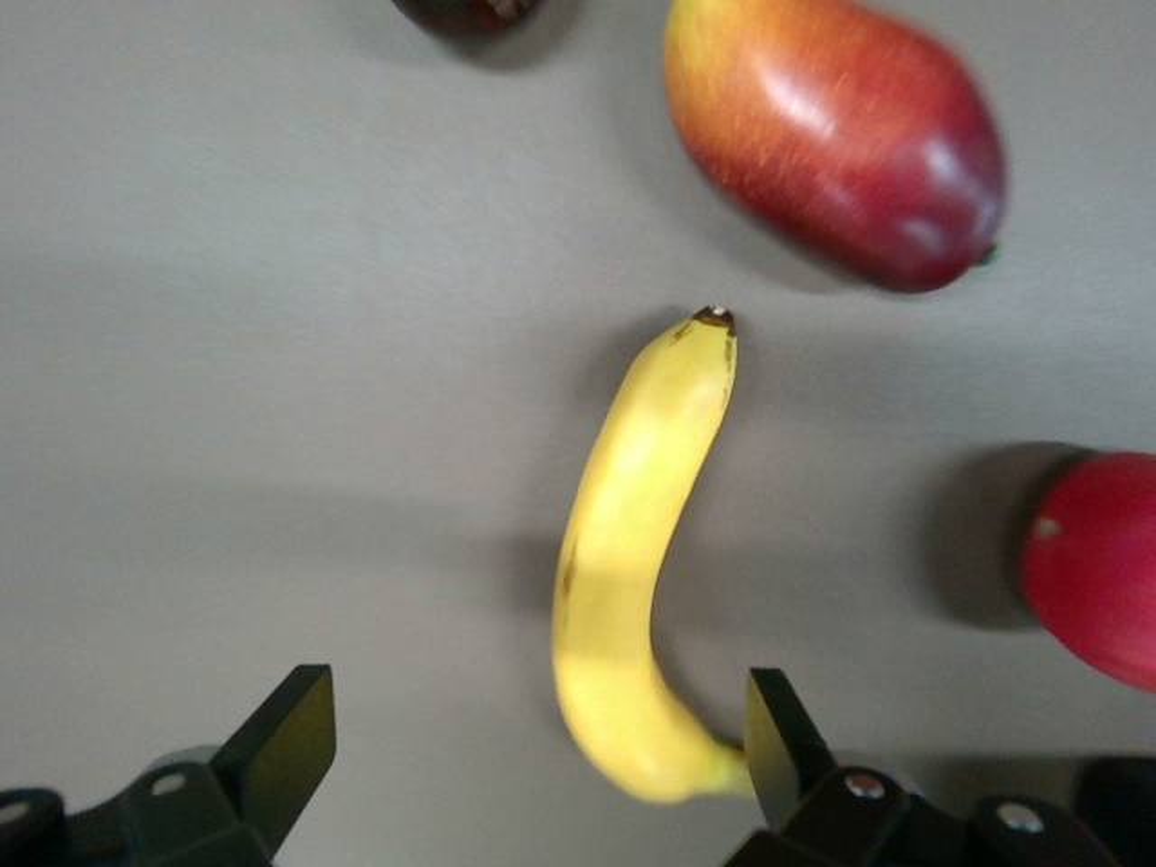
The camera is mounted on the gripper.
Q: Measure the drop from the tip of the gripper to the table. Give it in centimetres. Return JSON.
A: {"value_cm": 11.1}
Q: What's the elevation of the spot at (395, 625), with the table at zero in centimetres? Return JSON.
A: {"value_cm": 0.0}
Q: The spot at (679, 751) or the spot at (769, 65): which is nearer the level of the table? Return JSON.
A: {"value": "spot at (679, 751)"}
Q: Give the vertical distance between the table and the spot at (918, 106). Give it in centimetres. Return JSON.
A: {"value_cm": 5.3}
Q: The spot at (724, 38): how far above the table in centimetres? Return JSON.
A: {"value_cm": 4.7}
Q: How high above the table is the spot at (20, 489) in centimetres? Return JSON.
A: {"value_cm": 0.0}
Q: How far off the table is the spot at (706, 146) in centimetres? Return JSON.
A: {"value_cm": 3.5}
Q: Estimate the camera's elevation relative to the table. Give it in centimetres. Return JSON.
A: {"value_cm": 25.9}
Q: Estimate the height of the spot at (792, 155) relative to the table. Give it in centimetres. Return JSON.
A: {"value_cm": 4.9}
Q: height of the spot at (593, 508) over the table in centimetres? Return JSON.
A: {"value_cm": 3.3}
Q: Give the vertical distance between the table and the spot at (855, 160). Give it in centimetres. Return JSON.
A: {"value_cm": 5.2}
